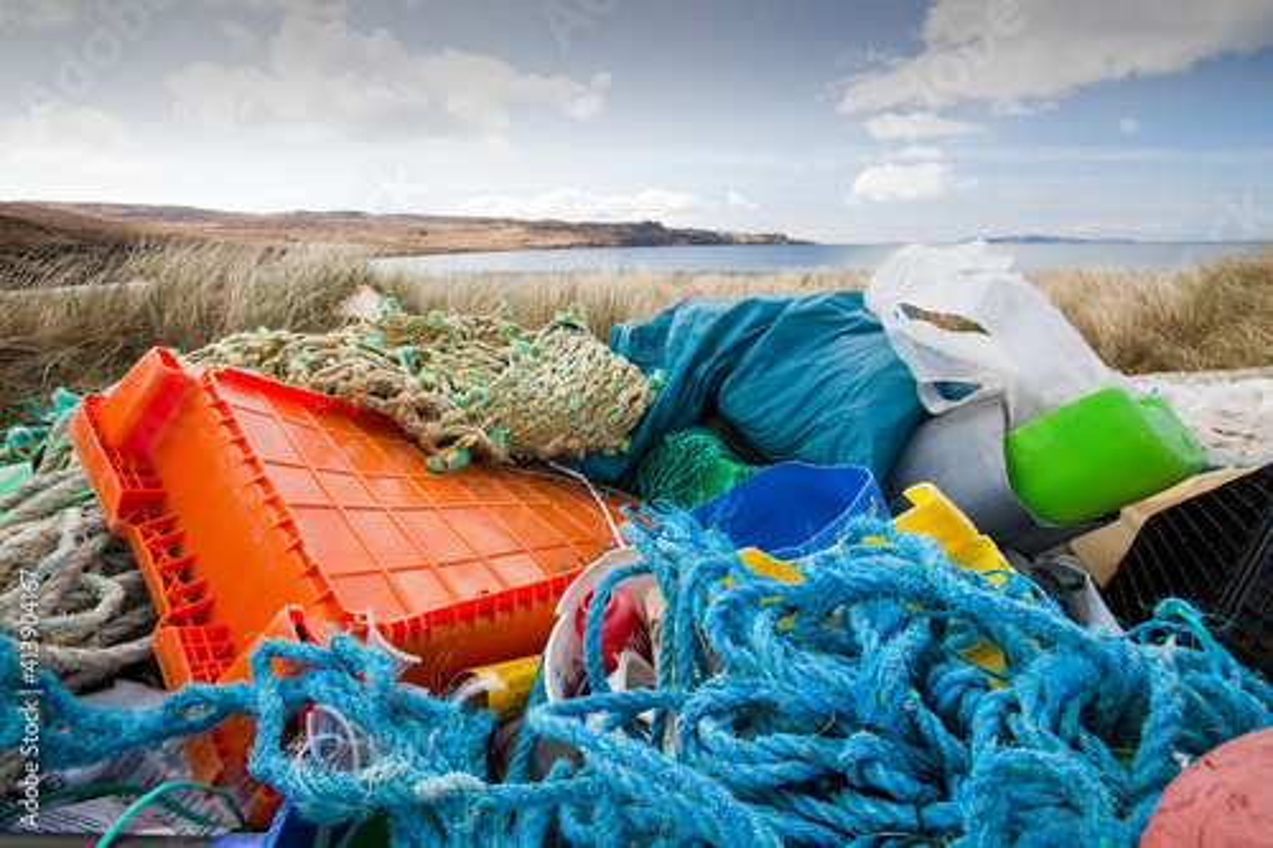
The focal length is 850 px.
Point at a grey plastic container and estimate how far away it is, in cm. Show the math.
Position in the image: (976, 477)
Edge pixels: (917, 426), (1060, 543)
Size in pixels = sqrt((1060 - 917)^2 + (543 - 426)^2) = 185 px
Real size: about 27.1 cm
Distance from the camera = focal length * real size / size in pixels = 850 * 27.1 / 185 = 124.5 cm
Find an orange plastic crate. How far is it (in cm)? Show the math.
Position in the image: (322, 533)
Edge pixels: (87, 472), (566, 584)
Size in pixels = sqrt((566 - 87)^2 + (584 - 472)^2) = 492 px
Real size: about 59.1 cm
Distance from the camera = focal length * real size / size in pixels = 850 * 59.1 / 492 = 102.1 cm
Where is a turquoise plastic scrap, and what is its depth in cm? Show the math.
Position in the image: (772, 380)
Edge pixels: (612, 350), (917, 393)
Size in pixels = sqrt((917 - 612)^2 + (393 - 350)^2) = 308 px
Real size: about 53.0 cm
Distance from the camera = focal length * real size / size in pixels = 850 * 53.0 / 308 = 146.3 cm
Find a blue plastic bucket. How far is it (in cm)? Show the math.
Position in the image: (793, 508)
Edge pixels: (698, 520), (882, 495)
Size in pixels = sqrt((882 - 698)^2 + (520 - 495)^2) = 186 px
Real size: about 25.1 cm
Distance from the camera = focal length * real size / size in pixels = 850 * 25.1 / 186 = 114.7 cm
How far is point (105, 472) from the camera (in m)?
1.038
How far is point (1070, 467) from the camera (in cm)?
117.4
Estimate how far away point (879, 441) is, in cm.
130.7
